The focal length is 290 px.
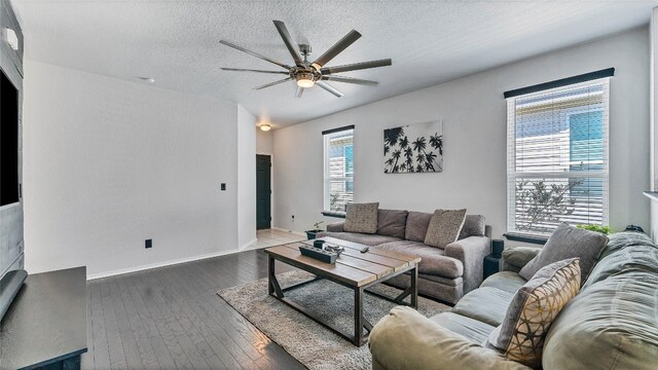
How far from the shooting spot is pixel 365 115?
5.08 meters

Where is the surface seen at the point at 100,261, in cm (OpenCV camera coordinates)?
(-297, 99, 370)

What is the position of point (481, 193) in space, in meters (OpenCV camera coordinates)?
(1.97, 0.11, 3.68)

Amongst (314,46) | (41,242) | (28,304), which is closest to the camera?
(28,304)

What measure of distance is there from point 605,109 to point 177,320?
4531mm

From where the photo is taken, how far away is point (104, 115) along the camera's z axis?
3.76 m

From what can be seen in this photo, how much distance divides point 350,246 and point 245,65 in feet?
7.83

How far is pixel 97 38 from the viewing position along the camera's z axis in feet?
8.93

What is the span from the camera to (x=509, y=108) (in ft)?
11.3

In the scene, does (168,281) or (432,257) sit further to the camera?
(168,281)

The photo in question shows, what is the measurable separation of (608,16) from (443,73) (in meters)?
1.52

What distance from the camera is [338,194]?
5758 millimetres

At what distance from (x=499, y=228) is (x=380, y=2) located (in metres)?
2.92

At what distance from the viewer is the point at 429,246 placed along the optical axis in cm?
344

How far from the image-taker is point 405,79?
3854 mm

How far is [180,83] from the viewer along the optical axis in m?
3.98

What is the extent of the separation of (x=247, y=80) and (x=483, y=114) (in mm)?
3132

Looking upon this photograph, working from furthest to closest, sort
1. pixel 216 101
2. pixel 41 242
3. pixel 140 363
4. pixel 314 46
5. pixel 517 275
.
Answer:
pixel 216 101, pixel 41 242, pixel 314 46, pixel 517 275, pixel 140 363

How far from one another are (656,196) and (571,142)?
51.6 inches

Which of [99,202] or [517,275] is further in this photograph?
[99,202]

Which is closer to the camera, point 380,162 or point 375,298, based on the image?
point 375,298

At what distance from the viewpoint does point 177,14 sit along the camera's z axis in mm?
2340

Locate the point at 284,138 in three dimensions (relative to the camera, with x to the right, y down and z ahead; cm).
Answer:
(-109, -114, 697)
